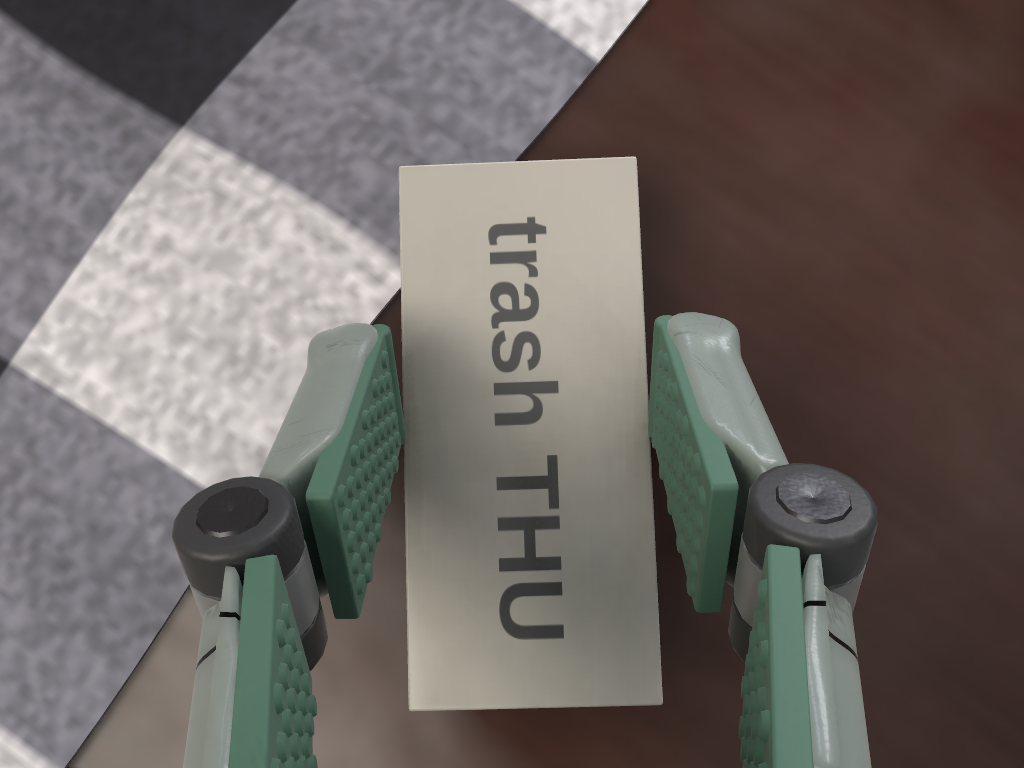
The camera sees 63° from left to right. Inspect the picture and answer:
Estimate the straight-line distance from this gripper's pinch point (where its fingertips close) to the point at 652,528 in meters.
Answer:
0.03

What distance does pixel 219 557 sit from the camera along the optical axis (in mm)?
97

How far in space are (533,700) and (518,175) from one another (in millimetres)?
96

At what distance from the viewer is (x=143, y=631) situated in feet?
0.55

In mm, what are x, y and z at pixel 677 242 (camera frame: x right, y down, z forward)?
(34, -29, 172)

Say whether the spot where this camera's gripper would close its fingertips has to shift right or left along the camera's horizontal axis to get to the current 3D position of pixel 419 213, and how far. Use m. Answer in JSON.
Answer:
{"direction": "left", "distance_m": 0.019}

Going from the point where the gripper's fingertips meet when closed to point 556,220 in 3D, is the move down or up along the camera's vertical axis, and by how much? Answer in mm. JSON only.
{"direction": "up", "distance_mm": 37}

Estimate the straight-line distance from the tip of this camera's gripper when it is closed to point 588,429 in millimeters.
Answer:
19

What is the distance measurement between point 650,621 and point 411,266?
78 millimetres

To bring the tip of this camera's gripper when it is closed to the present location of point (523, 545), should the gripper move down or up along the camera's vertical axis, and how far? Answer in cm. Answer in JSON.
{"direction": "down", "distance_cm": 2.2}

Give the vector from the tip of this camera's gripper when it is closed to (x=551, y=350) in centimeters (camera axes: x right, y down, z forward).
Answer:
(0.5, -1.3, 1.7)

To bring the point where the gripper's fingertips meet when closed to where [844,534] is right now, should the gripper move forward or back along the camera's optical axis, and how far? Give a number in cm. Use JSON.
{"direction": "back", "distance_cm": 4.2}

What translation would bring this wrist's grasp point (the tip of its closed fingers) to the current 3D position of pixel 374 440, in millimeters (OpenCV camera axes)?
(-23, 2, -7)

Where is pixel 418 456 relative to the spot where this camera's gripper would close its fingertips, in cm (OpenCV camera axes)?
(-1.9, 0.7, 1.6)

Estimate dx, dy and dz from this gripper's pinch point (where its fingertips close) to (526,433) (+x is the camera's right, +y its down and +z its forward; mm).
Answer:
(1, 2, 15)

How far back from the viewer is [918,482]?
0.17 metres

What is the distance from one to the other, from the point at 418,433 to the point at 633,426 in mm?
39

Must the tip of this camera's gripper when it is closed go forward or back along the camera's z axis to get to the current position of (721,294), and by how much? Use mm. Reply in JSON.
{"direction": "forward", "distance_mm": 34}

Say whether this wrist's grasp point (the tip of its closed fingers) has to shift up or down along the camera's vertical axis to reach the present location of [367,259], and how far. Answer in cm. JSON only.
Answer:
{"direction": "up", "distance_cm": 3.2}

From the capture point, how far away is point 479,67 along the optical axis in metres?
0.18
